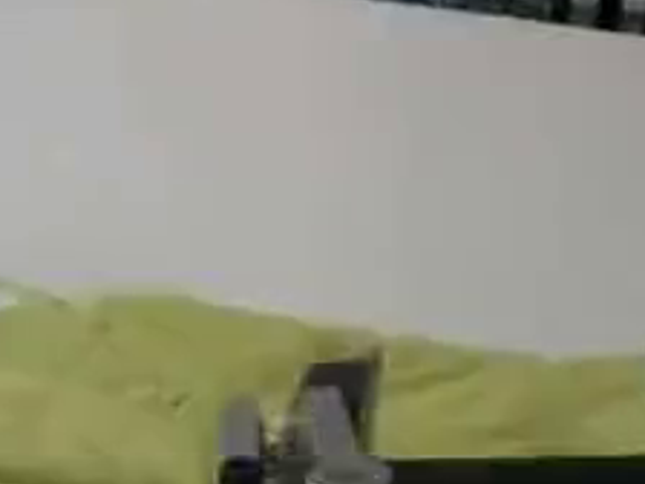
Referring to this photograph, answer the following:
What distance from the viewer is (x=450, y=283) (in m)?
0.376

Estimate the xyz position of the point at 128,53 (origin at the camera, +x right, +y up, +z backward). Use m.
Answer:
(-0.109, 0.109, -0.570)

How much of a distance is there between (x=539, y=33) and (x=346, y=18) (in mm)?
125

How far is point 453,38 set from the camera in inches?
23.12

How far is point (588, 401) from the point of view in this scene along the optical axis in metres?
0.313

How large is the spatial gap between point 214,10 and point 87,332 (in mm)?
324

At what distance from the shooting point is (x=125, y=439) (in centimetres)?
31.2

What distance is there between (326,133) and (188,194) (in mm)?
82

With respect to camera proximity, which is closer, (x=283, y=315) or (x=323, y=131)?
(x=283, y=315)

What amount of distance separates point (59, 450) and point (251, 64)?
0.298 meters

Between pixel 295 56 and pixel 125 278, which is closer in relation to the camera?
pixel 125 278

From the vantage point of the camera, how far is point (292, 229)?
0.412 meters

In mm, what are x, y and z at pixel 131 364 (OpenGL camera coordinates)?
(-63, -41, -343)

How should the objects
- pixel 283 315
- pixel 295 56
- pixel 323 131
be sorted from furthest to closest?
pixel 295 56, pixel 323 131, pixel 283 315

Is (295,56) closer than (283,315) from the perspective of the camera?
No

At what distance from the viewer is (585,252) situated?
38.9 cm

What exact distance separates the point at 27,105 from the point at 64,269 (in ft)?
0.510

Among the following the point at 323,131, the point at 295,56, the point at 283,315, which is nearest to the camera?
the point at 283,315

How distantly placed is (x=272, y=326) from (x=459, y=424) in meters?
0.082

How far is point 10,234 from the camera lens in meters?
0.415

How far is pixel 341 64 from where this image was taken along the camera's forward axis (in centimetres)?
55.6

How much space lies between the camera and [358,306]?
14.38 inches

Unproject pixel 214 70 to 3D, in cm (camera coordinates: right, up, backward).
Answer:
(-5.8, 9.6, -54.9)
